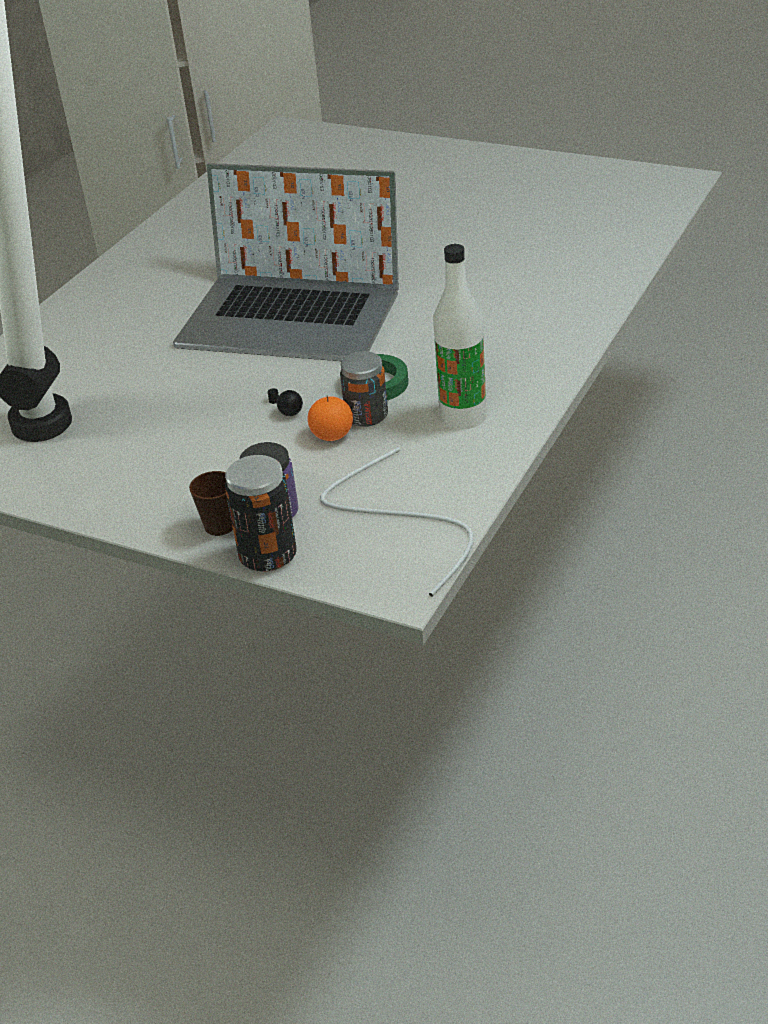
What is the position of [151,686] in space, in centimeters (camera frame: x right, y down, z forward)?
(-47.2, 35.5, 281.7)

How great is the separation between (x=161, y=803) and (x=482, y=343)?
1074mm

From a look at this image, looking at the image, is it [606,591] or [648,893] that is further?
[606,591]

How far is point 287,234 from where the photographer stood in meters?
2.558

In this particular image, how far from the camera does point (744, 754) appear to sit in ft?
8.382

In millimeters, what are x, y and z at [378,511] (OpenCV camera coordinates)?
(-8, -1, 2052)

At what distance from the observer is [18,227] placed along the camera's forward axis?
2.055 m

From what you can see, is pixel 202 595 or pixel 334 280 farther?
pixel 202 595

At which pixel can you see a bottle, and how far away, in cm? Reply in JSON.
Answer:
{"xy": [459, 348], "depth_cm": 211.4}

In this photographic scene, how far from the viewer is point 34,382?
86.79 inches

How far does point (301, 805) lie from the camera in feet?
8.349

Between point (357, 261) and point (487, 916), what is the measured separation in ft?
3.875

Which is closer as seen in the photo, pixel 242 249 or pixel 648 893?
pixel 648 893

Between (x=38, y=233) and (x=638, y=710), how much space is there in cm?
273.6

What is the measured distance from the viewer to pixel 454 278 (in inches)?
81.30

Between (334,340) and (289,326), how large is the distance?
0.331 feet

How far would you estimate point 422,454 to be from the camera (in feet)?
7.101

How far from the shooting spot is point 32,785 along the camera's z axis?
2635 millimetres
